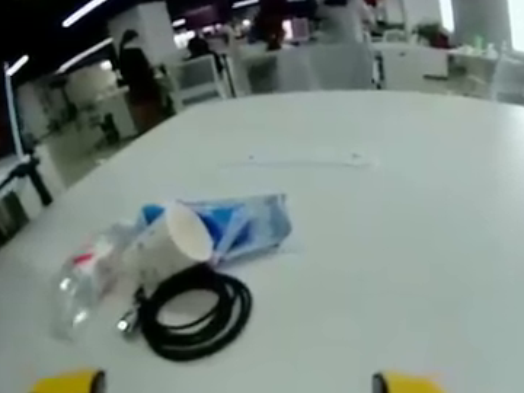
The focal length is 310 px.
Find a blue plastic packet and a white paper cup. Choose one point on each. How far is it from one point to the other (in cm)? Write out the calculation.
Blue plastic packet: pixel (243, 224), depth ≈ 36.6 cm
White paper cup: pixel (176, 242), depth ≈ 27.9 cm
Difference in the image plane ≈ 6.8 cm
Depth difference = 36.6 − 27.9 = 8.7 cm
Distance = √(difference in the image plane² + depth difference²) = √(6.8² + 8.7²) = 11.0 cm
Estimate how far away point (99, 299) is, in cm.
34.7
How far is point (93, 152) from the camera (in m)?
4.244
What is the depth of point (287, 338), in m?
0.254
